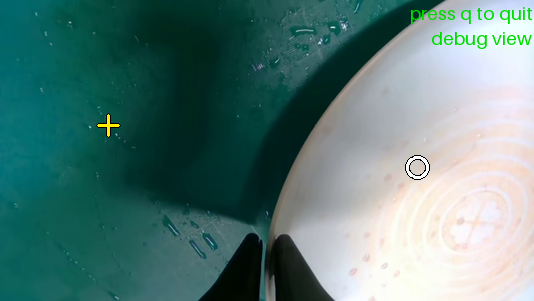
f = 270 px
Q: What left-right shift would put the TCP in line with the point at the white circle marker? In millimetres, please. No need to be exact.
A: Right by 59 millimetres
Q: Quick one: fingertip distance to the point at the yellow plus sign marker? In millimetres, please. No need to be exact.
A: ~67 millimetres
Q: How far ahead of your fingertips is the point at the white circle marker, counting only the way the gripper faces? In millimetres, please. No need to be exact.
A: ~21 millimetres
